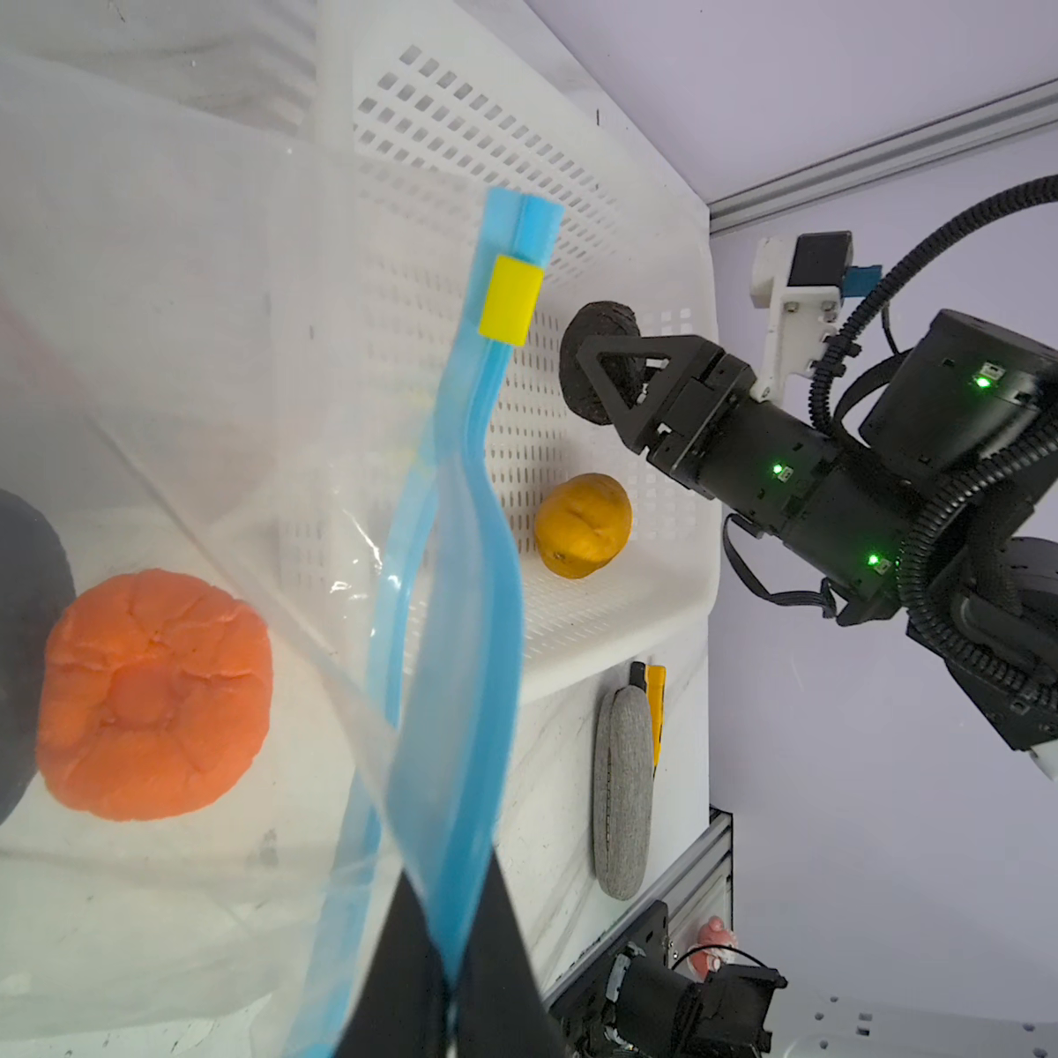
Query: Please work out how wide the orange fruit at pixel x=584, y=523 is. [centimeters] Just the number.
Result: 7.2
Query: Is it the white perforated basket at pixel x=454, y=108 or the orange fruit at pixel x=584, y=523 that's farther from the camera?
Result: orange fruit
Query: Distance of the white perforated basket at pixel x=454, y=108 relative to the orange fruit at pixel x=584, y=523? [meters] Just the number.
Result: 0.238
